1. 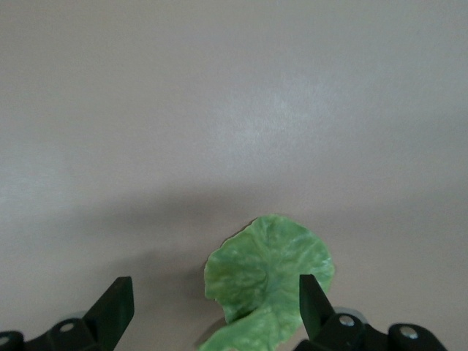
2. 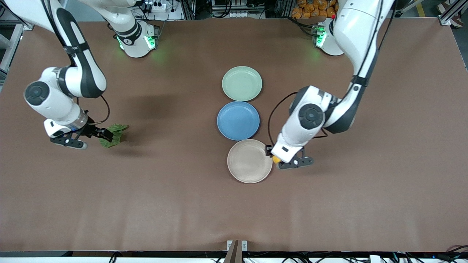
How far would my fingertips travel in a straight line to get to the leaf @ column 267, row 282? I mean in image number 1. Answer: 106 millimetres, roughly.
